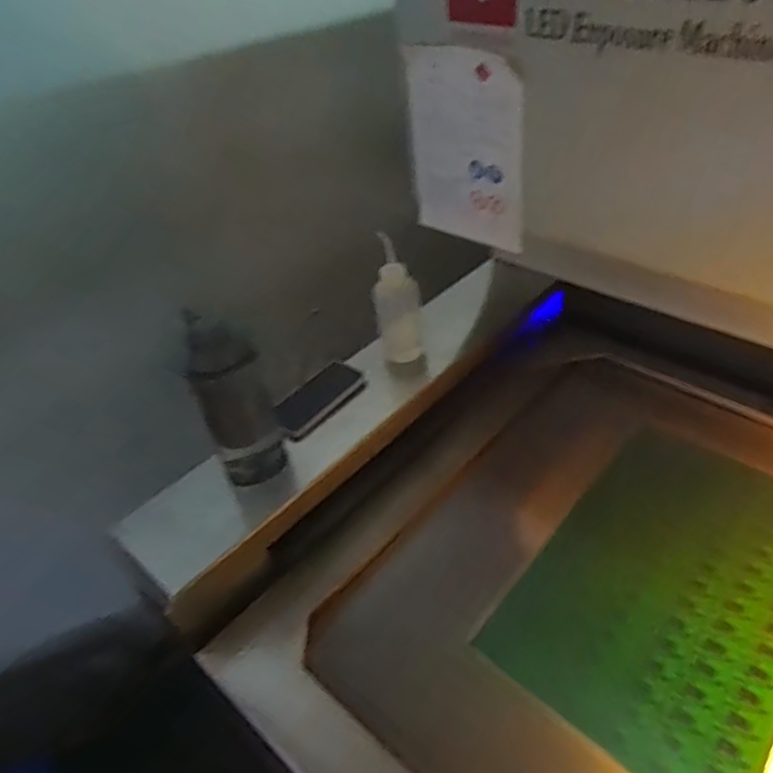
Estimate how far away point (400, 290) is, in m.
0.966
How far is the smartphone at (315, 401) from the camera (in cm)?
95.1
